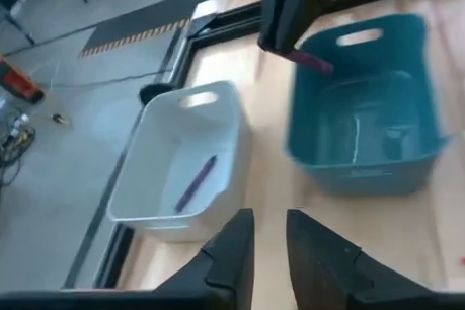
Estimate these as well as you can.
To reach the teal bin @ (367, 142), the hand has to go right.
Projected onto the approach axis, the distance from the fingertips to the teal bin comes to twenty-seven centimetres.
